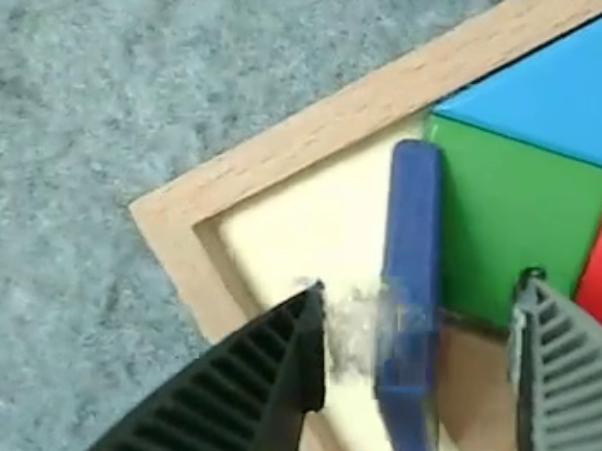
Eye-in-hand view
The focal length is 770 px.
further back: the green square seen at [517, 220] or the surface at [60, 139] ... surface at [60, 139]
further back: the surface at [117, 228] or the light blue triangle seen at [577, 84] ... surface at [117, 228]
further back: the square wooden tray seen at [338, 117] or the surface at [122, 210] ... surface at [122, 210]
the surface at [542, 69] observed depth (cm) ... 13
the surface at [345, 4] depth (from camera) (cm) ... 15
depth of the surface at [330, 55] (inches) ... 6
